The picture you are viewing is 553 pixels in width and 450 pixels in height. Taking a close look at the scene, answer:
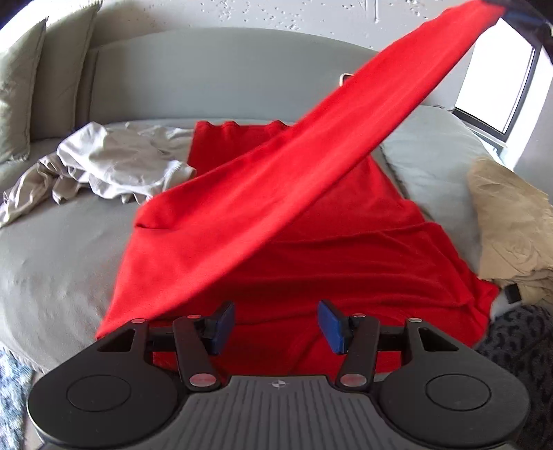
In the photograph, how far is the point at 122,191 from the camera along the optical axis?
0.30 m

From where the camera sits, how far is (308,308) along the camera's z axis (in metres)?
0.22

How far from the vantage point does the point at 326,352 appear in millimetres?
195

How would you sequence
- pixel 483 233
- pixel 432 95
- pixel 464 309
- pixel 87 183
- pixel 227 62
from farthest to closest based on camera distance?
pixel 432 95 > pixel 227 62 > pixel 87 183 > pixel 483 233 > pixel 464 309

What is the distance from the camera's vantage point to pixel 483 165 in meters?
0.36

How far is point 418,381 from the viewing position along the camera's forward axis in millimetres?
54

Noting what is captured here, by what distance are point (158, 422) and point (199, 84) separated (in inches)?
28.41

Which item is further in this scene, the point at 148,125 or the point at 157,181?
the point at 148,125

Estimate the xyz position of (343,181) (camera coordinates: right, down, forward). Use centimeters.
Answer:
(10.6, -10.1, 40.9)

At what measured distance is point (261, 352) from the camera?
0.639ft

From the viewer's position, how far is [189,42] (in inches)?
20.11

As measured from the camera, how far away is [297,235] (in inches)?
11.70

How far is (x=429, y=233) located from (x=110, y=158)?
47.0 cm

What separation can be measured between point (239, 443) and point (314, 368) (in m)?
0.16

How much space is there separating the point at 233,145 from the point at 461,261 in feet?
1.42

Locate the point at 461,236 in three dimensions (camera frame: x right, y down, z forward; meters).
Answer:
(0.277, -0.009, 0.321)

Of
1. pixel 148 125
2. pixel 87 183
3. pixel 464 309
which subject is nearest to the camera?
pixel 464 309

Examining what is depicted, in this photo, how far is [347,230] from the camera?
1.020ft

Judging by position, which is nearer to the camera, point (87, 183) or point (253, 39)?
point (87, 183)

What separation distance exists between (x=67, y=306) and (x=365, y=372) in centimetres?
27.0

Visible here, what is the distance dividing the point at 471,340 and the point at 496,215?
19.7 centimetres

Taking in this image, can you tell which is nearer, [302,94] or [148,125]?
[148,125]

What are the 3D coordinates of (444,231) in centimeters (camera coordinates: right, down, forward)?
(25.9, -1.8, 34.3)
